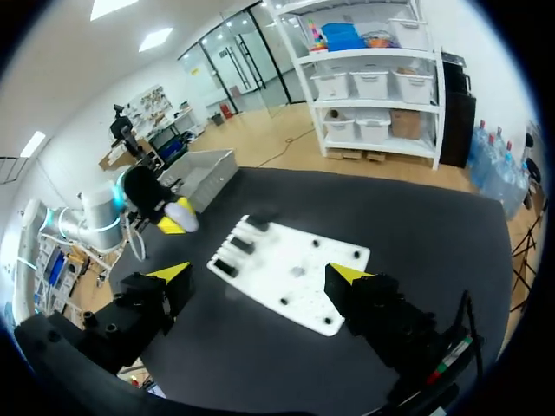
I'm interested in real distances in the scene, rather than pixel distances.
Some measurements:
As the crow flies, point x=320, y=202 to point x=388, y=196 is 0.5 feet.
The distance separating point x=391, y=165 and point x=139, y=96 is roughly 15.6 feet.
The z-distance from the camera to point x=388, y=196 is 1.1 feet.
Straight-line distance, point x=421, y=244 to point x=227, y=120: 14.9 feet.
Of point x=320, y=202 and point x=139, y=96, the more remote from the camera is point x=139, y=96.
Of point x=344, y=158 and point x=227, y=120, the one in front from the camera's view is point x=344, y=158.
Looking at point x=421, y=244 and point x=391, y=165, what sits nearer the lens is point x=421, y=244.
